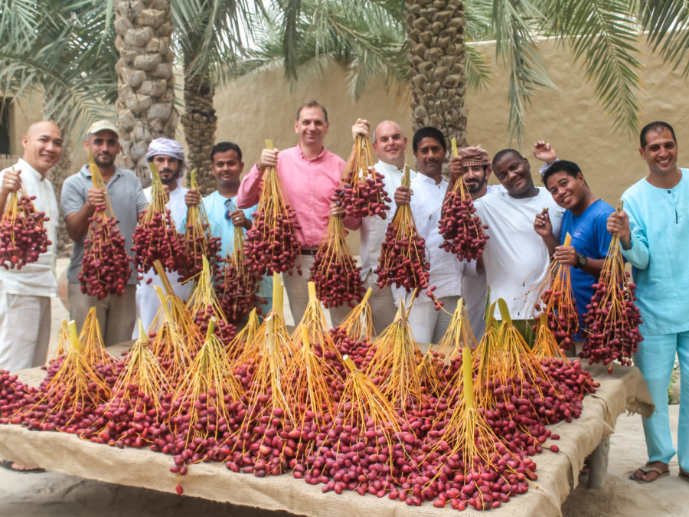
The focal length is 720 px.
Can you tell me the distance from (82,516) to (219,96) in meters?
11.3

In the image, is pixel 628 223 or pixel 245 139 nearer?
pixel 628 223

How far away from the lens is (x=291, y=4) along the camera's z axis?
7.47 metres

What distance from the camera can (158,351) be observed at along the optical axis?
3363 mm

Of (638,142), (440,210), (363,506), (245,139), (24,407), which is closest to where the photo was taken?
(363,506)

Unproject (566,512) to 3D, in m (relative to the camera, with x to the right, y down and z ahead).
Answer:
(1.12, 1.29, 3.61)

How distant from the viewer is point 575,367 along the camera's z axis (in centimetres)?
324

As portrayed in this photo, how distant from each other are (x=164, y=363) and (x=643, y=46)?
8.86m

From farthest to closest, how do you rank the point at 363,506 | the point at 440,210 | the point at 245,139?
the point at 245,139 → the point at 440,210 → the point at 363,506

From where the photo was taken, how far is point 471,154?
4127 mm

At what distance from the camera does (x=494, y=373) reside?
2962mm

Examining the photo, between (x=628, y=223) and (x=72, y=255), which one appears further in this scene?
(x=72, y=255)

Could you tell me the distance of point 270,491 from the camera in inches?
101

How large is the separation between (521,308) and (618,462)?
1.29m

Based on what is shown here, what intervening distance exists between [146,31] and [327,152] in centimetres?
241

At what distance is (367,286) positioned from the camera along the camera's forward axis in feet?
14.1

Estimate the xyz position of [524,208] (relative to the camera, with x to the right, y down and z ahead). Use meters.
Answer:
(1.00, -0.28, 3.99)

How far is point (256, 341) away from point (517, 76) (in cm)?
524

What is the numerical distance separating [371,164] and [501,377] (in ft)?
4.57

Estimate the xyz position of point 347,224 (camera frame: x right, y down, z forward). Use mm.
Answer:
(16, -191, 4066)

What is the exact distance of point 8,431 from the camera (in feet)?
10.1

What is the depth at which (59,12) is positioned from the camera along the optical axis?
26.5 feet

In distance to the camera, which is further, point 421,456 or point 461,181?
point 461,181
